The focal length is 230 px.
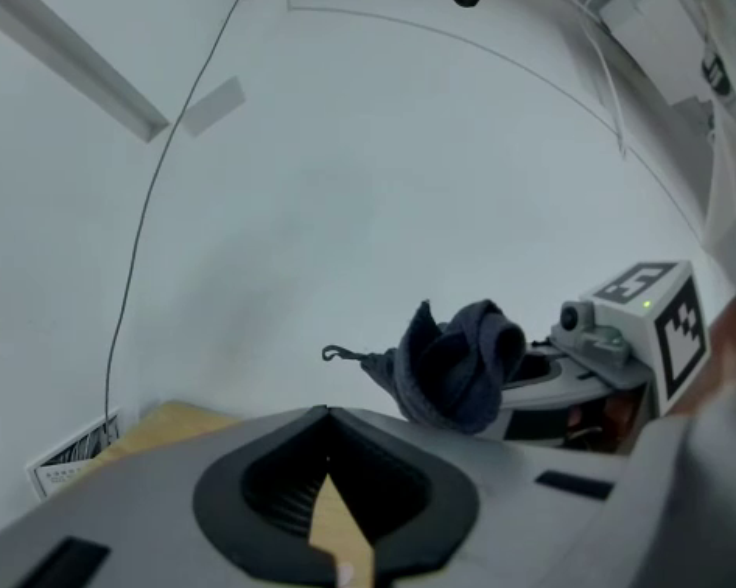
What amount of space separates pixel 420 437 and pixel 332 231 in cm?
56.6

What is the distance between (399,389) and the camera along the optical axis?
0.306 feet

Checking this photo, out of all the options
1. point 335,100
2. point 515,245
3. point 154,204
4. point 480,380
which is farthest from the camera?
point 515,245

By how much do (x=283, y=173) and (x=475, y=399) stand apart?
0.65 meters

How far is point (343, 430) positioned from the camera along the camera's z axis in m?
0.09

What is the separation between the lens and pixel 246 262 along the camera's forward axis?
55.1cm

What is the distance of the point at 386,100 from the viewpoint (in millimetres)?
599

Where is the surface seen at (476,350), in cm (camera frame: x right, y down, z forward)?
(3.8, 1.9, 7.9)

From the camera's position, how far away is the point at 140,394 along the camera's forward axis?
438mm

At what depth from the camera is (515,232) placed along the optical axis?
0.68 metres

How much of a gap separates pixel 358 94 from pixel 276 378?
0.86m

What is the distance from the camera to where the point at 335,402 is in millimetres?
606

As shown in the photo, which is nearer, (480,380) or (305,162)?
(480,380)

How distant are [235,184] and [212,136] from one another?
0.19 meters

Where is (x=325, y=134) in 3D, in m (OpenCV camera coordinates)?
(-0.103, -0.446, 0.572)

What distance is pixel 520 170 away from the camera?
0.68 m

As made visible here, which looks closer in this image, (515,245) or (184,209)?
(184,209)

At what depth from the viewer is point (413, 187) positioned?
619mm

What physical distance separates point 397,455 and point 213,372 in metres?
0.67

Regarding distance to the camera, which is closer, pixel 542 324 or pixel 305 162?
pixel 305 162

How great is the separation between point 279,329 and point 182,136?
62.3 centimetres

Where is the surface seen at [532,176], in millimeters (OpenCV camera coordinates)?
(572, -390, 692)

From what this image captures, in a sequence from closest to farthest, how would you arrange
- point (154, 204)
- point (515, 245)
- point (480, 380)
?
point (480, 380) → point (154, 204) → point (515, 245)
